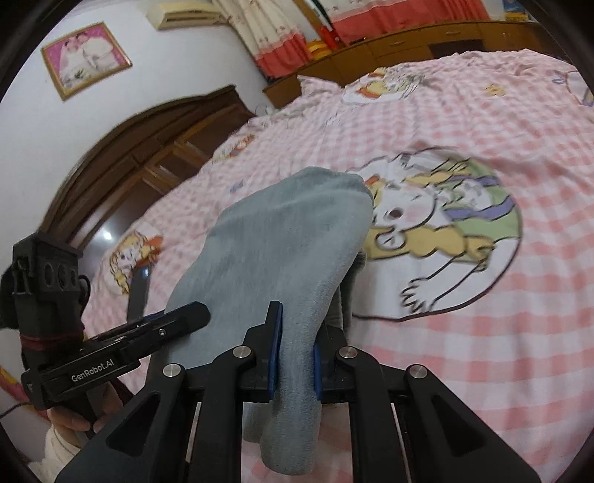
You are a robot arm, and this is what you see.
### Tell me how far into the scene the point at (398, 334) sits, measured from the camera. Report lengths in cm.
Roughly 14.7 centimetres.

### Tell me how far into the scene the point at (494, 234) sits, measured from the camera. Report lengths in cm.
Roughly 15.3 centimetres.

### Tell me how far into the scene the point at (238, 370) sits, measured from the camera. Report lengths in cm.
Roughly 6.9 centimetres.

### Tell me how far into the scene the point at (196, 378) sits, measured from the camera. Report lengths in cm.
Roughly 6.6 centimetres.

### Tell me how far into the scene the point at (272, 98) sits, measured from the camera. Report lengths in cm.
Roughly 199.5 centimetres.

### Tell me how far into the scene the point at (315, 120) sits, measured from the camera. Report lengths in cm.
Roughly 64.2 centimetres.

